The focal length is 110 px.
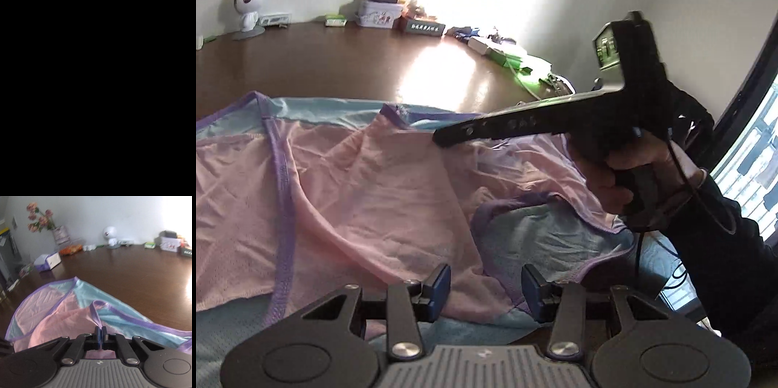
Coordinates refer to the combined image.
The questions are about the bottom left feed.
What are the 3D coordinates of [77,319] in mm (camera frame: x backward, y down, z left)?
(-198, 50, 35)

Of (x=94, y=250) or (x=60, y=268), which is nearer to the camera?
(x=60, y=268)

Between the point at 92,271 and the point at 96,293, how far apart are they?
0.15 metres

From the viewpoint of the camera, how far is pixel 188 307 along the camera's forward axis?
158 mm

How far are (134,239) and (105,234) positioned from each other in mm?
173

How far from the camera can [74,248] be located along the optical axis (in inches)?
29.59

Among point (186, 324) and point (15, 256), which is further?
point (15, 256)

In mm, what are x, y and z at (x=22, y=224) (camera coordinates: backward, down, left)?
(-1426, -1301, 1371)

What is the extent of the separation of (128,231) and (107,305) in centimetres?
55.9

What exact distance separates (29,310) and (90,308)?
0.22m

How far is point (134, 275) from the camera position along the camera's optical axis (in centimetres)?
30.0

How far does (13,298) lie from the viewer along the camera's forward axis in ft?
1.49

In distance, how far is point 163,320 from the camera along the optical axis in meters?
0.16

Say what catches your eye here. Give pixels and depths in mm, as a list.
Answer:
- tissue box (49,261): 564 mm
- garment (86,314): 200 mm
- tin box (169,244): 392 mm
- white figurine (110,235): 552 mm

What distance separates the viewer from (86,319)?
0.19m

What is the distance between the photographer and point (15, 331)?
0.774ft

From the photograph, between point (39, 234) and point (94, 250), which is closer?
point (94, 250)

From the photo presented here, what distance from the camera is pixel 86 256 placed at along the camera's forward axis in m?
0.58
